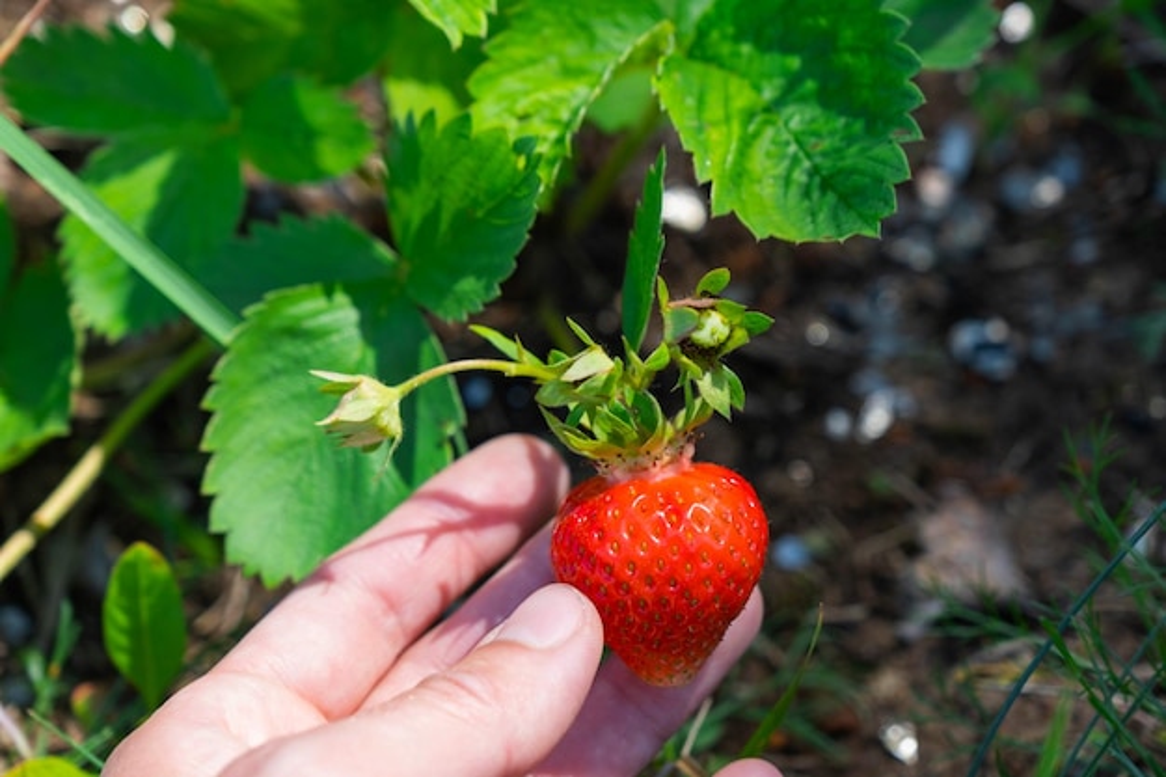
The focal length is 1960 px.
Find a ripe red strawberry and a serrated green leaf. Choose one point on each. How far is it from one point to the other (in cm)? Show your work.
Ripe red strawberry: pixel (647, 479), depth ≈ 31.6 cm
Serrated green leaf: pixel (285, 440), depth ≈ 35.8 cm
Difference in the image plane ≈ 6.5 cm
Depth difference = 35.8 - 31.6 = 4.2 cm
Total distance = √(difference in the image plane² + depth difference²) = √(6.5² + 4.2²) = 7.7 cm
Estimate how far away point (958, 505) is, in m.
0.44
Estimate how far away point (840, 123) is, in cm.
33.6
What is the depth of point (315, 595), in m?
0.34
